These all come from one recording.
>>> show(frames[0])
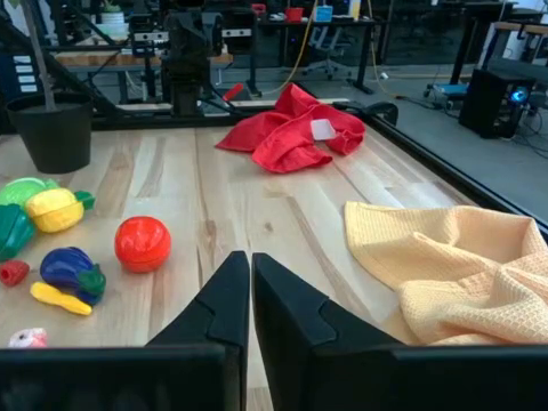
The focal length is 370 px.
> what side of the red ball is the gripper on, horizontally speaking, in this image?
Right.
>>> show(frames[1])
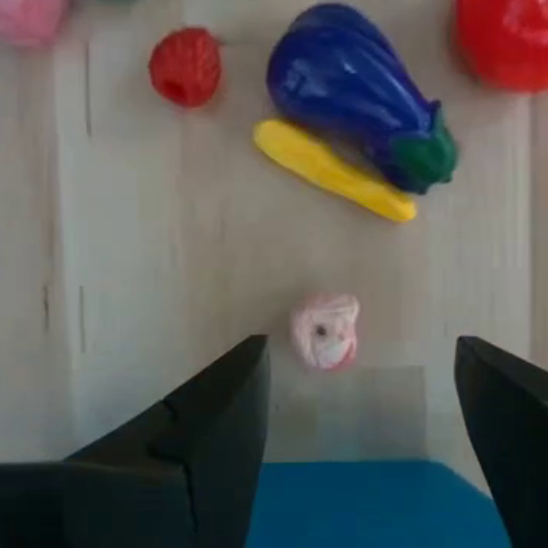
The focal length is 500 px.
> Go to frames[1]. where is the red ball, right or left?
Right.
